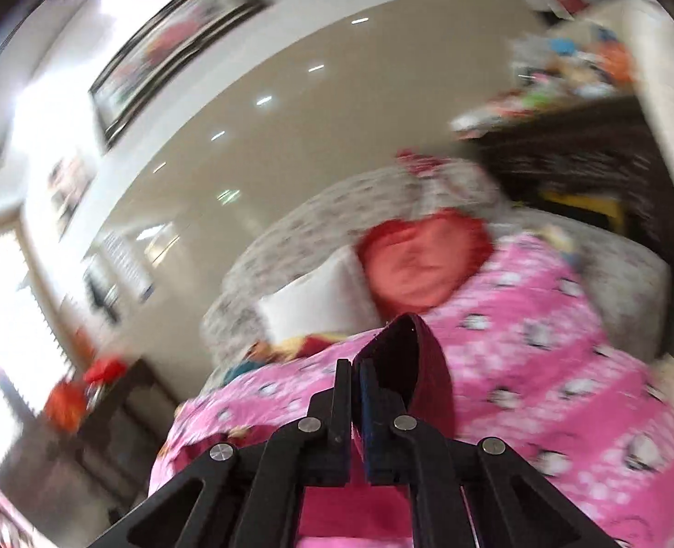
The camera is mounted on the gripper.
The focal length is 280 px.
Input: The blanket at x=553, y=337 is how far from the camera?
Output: Approx. 33.8 centimeters
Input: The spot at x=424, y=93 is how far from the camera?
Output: Approx. 108.5 centimeters
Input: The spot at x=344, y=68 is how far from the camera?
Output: Approx. 107.6 centimeters
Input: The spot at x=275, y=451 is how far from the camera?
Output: Approx. 6.3 centimeters
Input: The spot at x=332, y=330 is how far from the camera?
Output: Approx. 85.9 centimeters
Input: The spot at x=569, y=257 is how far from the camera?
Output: Approx. 41.6 centimeters
